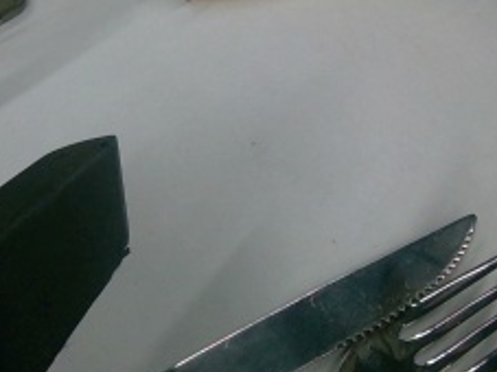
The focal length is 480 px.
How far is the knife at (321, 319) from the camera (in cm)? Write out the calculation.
Physical size ≈ 1.4 cm
Edges: (308, 293), (335, 346)
Apparent size = √((335 − 308)² + (346 − 293)²) = 59 px
Distance from the camera = focal length × physical size ÷ apparent size = 480 × 1.4 ÷ 59 = 11.4 cm
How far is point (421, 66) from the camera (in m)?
0.181
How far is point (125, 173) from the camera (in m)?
0.139
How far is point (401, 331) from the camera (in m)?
0.121
